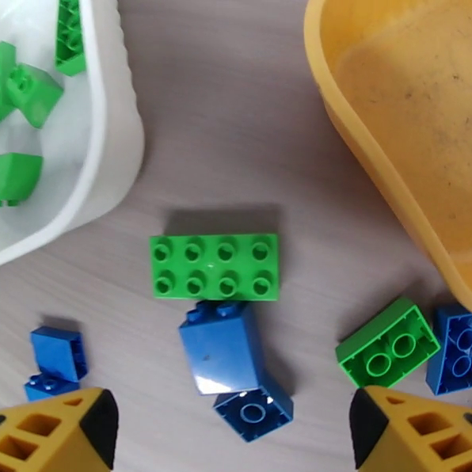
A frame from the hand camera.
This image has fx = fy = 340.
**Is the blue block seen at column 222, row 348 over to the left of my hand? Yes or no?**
yes

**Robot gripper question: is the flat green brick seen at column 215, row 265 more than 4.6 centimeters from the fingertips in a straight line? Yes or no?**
yes

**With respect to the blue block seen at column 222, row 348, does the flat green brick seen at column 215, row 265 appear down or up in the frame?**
up

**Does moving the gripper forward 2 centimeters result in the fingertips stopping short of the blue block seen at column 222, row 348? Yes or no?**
yes

